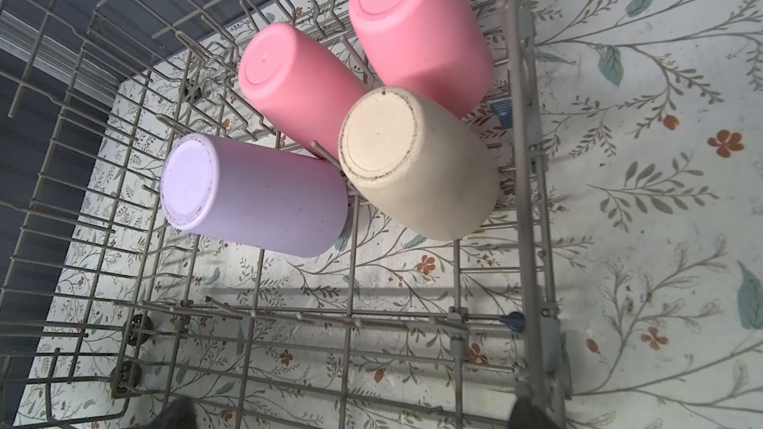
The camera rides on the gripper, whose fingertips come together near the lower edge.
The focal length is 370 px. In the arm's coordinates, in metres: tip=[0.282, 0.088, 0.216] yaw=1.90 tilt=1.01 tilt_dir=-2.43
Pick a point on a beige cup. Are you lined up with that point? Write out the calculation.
Beige cup: at (417, 164)
Spot straight below the gripper: (503, 396)
Gap right in the image ≈ 0.003 m
Gap up in the image ≈ 0.099 m
Image right, in the arm's axes = (cos(yaw), sin(yaw)) = (cos(1.90), sin(1.90)) = (-0.323, 0.946)
Image up, in the arm's axes = (-sin(yaw), cos(yaw)) = (-0.946, -0.323)
Move = gap right · image right + gap up · image up = 0.003 · (-0.323, 0.946) + 0.099 · (-0.946, -0.323) = (-0.095, -0.029) m
Target = tip + move = (0.282, 0.088) + (-0.095, -0.029) = (0.187, 0.059) m
Distance to move = √((-0.095)² + (-0.029)²) = 0.099 m
Lined up (within 0.02 m)? 0.099 ≥ 0.02, so no
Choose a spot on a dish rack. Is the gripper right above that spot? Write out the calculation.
Dish rack: at (148, 334)
Spot straight below the gripper: (503, 396)
Gap right in the image ≈ -0.396 m
Gap up in the image ≈ 0.065 m
Image right, in the arm's axes = (cos(yaw), sin(yaw)) = (cos(1.90), sin(1.90)) = (-0.323, 0.946)
Image up, in the arm's axes = (-sin(yaw), cos(yaw)) = (-0.946, -0.323)
Move = gap right · image right + gap up · image up = -0.396 · (-0.323, 0.946) + 0.065 · (-0.946, -0.323) = (0.066, -0.396) m
Target = tip + move = (0.282, 0.088) + (0.066, -0.396) = (0.348, -0.308) m
Distance to move = √(0.066² + (-0.396)²) = 0.401 m
Lined up (within 0.02 m)? 0.401 ≥ 0.02, so no
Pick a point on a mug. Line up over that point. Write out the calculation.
Mug: at (413, 21)
Spot straight below the gripper: (503, 396)
Gap right in the image ≈ 0.010 m, after correcting for the viewing angle (in raw pixels, the point is left of the landing spot)
Gap up in the image ≈ 0.186 m
Image right, in the arm's axes = (cos(yaw), sin(yaw)) = (cos(1.90), sin(1.90)) = (-0.323, 0.946)
Image up, in the arm's axes = (-sin(yaw), cos(yaw)) = (-0.946, -0.323)
Move = gap right · image right + gap up · image up = 0.010 · (-0.323, 0.946) + 0.186 · (-0.946, -0.323) = (-0.179, -0.051) m
Target = tip + move = (0.282, 0.088) + (-0.179, -0.051) = (0.103, 0.037) m
Distance to move = √((-0.179)² + (-0.051)²) = 0.186 m
Lined up already (within 0.02 m)? 0.186 ≥ 0.02, so no
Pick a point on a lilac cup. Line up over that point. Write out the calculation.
Lilac cup: at (248, 194)
Spot straight below the gripper: (503, 396)
Gap right in the image ≈ -0.113 m
Gap up in the image ≈ 0.115 m
Image right, in the arm's axes = (cos(yaw), sin(yaw)) = (cos(1.90), sin(1.90)) = (-0.323, 0.946)
Image up, in the arm's axes = (-sin(yaw), cos(yaw)) = (-0.946, -0.323)
Move = gap right · image right + gap up · image up = -0.113 · (-0.323, 0.946) + 0.115 · (-0.946, -0.323) = (-0.072, -0.144) m
Target = tip + move = (0.282, 0.088) + (-0.072, -0.144) = (0.210, -0.056) m
Distance to move = √((-0.072)² + (-0.144)²) = 0.161 m
Lined up already (within 0.02 m)? 0.161 ≥ 0.02, so no
